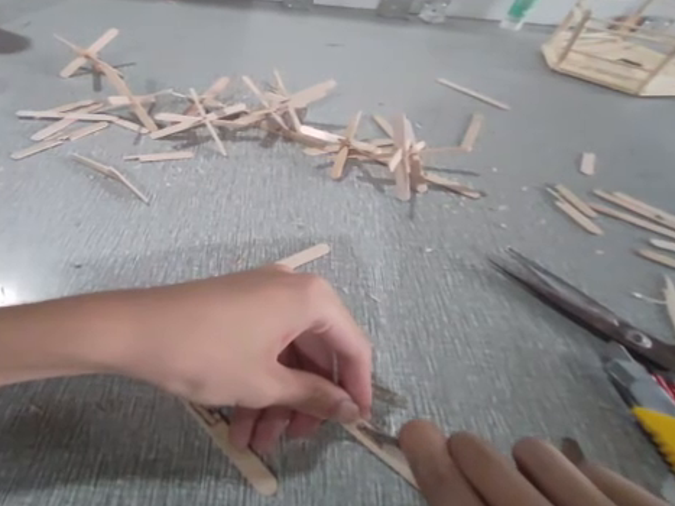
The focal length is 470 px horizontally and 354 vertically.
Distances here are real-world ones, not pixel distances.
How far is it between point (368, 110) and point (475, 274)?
24.5cm

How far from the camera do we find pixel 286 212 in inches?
13.94

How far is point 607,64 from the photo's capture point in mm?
628

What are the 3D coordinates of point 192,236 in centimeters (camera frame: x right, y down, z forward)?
(-9.9, -1.4, 32.0)

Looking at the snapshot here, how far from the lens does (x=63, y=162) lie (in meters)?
0.331

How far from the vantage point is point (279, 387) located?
22.6 centimetres

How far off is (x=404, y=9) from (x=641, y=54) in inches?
13.08

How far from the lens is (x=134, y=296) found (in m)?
0.199

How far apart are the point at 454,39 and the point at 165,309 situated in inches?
26.76

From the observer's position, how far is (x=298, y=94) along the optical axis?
0.403 m

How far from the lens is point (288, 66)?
51.6 centimetres

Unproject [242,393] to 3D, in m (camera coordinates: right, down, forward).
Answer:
(-0.040, 0.073, 0.214)

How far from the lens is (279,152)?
0.398 metres

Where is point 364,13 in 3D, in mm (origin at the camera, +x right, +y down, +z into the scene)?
(56, -501, 677)

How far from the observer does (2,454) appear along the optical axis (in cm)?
22.3
